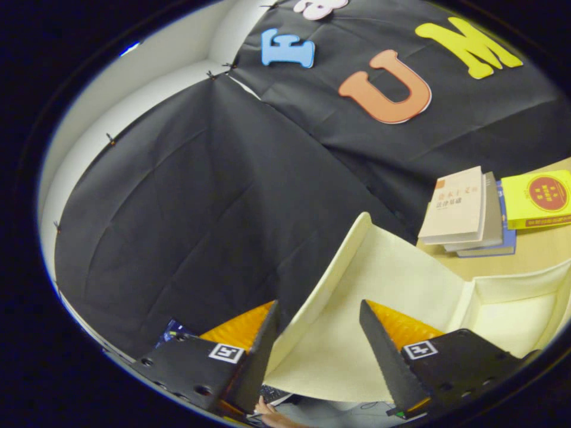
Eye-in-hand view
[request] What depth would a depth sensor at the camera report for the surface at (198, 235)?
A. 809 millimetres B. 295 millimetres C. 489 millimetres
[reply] A
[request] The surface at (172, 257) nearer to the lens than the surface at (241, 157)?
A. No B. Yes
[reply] B
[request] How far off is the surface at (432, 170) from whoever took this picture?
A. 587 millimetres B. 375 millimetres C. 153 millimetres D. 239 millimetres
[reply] A
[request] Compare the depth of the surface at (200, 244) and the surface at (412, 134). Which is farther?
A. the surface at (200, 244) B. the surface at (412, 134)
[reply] A
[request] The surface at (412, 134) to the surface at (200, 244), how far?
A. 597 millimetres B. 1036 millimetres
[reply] B
